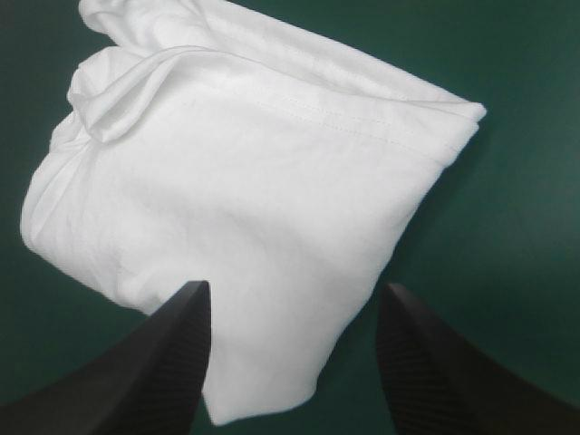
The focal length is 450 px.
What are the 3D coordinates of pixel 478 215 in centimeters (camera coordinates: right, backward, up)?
(7.6, -18.0, -0.7)

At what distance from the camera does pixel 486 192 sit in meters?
0.178

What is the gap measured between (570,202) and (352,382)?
0.376 feet

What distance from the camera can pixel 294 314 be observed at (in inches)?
7.74

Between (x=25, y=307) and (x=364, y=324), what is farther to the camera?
(x=25, y=307)

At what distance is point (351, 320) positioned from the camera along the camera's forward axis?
197mm

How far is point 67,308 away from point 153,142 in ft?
0.489

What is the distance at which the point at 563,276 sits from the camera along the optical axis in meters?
0.160

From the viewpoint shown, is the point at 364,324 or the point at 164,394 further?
the point at 364,324

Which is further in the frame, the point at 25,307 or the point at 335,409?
the point at 25,307

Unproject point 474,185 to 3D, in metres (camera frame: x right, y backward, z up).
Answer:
(0.075, -0.181, 0.005)

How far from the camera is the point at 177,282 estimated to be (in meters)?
0.226

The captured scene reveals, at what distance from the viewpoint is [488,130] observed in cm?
18.3

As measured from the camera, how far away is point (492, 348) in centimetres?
17.0

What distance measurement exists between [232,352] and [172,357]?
12.6cm

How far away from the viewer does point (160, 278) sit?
230mm

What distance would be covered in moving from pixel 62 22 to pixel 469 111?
0.340m
